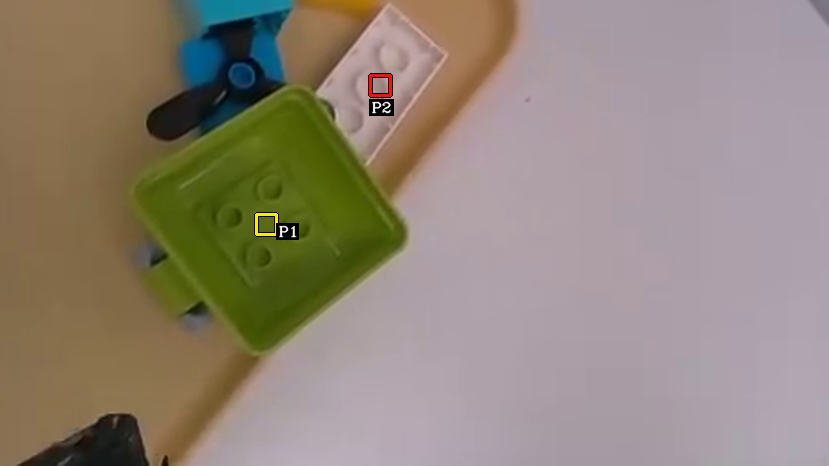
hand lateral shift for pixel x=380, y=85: Left: 1.6 inches
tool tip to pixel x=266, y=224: 6.5 inches
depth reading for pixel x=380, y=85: 10.9 inches
